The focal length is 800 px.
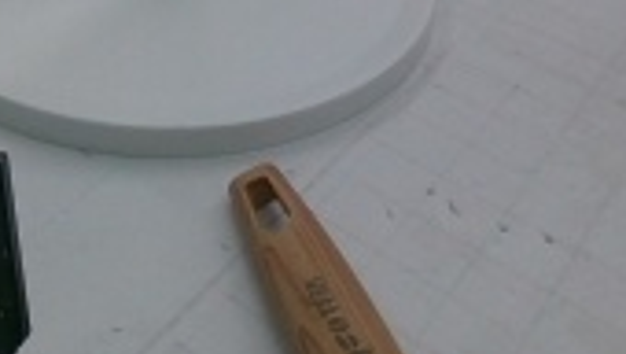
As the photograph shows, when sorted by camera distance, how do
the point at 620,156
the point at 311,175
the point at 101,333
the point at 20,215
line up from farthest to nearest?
the point at 620,156 > the point at 311,175 > the point at 20,215 > the point at 101,333

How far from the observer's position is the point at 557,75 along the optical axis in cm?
30.2

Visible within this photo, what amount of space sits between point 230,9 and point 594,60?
0.144 m

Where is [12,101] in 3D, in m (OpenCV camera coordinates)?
(-0.093, -0.024, 0.247)

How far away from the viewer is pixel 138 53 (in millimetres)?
270

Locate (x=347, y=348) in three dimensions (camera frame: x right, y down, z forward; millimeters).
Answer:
(8, 40, 187)

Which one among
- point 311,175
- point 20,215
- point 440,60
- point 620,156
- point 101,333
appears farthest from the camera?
point 440,60

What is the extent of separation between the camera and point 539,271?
23.5 cm

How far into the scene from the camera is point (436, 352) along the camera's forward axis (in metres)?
0.213

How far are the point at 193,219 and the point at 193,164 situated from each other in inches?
0.89

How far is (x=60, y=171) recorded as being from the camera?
24.3 cm

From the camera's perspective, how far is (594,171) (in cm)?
26.8

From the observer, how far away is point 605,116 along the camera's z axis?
0.289m

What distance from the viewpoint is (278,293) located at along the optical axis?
20.7cm

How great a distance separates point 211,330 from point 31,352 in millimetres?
45

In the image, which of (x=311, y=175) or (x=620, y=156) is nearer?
(x=311, y=175)

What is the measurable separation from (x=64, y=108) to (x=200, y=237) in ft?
0.200

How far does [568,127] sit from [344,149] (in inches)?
3.29

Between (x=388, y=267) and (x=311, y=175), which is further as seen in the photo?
(x=311, y=175)

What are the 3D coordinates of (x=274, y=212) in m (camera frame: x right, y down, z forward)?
(-0.011, 0.010, 0.237)

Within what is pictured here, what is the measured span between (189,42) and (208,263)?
0.292 feet

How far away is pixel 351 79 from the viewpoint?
27.2cm

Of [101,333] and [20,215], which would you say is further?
[20,215]
